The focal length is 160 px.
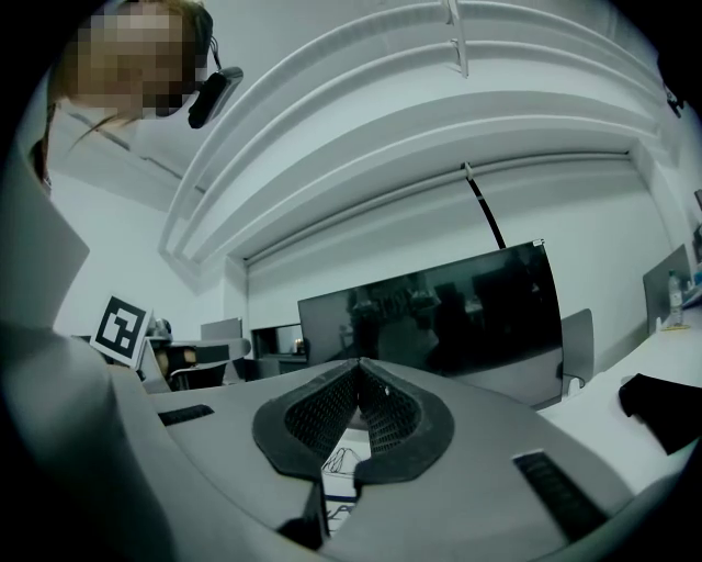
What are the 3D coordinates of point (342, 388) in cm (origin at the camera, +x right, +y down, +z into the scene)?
(-0.8, 6.2, 8.4)

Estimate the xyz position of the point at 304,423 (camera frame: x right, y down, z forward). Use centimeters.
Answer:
(-2.4, 6.4, 5.8)

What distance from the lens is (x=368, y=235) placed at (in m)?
0.85

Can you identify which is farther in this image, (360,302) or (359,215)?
(359,215)

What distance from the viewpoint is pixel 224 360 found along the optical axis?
0.14 metres

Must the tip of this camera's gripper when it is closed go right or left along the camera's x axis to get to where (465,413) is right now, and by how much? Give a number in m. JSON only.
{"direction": "right", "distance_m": 0.048}

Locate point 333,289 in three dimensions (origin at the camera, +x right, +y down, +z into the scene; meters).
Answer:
(-0.127, 0.055, 0.881)

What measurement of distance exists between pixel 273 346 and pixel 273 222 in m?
0.90

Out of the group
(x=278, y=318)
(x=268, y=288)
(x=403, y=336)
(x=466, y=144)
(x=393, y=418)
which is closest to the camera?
(x=393, y=418)

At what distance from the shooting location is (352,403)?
93 millimetres

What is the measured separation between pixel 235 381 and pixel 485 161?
1639 mm

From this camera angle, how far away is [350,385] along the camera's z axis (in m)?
0.09

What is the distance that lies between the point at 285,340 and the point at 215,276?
86.6 centimetres

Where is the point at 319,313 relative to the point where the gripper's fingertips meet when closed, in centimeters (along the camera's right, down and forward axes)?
(-9.0, 3.5, 30.6)

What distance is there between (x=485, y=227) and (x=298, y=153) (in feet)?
3.23

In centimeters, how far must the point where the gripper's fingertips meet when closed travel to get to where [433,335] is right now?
25.6

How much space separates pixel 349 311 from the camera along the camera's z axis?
37.9cm

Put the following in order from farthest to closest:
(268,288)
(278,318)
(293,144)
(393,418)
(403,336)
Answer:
(268,288), (278,318), (293,144), (403,336), (393,418)

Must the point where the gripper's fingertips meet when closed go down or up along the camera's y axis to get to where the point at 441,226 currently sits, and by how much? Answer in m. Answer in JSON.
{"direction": "up", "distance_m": 0.298}

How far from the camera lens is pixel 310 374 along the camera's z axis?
0.08 m

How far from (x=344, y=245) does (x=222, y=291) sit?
103.8 cm

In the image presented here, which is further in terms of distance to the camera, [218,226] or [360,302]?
[218,226]

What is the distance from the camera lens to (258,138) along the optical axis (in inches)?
22.92

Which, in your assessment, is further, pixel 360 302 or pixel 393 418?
pixel 360 302

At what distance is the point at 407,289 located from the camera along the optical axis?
0.33 meters

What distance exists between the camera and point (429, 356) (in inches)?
11.70

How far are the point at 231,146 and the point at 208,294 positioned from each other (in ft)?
4.07
